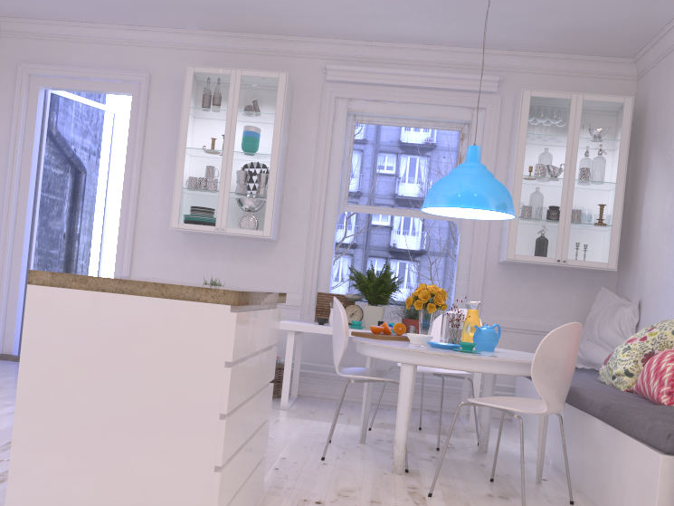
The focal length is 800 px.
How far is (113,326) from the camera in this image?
2.38 meters

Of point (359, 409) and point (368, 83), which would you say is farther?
point (368, 83)

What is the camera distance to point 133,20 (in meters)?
6.63

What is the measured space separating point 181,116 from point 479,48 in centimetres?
245

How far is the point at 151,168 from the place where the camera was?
6.76 m

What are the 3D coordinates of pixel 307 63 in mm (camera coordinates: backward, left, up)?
(-6733, 251, 1569)

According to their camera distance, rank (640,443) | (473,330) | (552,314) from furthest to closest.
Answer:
(552,314) → (473,330) → (640,443)

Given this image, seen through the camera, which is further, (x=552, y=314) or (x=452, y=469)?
(x=552, y=314)

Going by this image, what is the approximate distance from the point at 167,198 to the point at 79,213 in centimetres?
128

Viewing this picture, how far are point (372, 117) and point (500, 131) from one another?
1059 mm

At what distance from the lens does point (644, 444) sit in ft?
10.6

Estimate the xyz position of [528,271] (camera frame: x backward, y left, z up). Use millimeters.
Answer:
(-6535, -1538, -148)

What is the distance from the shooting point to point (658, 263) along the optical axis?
5584 millimetres

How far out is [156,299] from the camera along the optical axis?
7.79ft

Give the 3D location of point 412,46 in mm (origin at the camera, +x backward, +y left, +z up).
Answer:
(-6621, -605, 1670)

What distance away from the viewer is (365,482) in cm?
372

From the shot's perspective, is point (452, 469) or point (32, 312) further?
point (452, 469)

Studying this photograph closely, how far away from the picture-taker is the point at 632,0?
5.35 metres

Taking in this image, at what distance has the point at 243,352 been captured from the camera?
2.54 meters

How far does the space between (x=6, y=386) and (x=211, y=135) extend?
2438mm

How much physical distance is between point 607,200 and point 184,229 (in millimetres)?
3247

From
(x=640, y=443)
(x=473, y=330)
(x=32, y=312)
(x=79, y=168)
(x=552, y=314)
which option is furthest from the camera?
(x=79, y=168)

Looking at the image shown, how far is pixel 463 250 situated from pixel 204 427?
14.9 feet
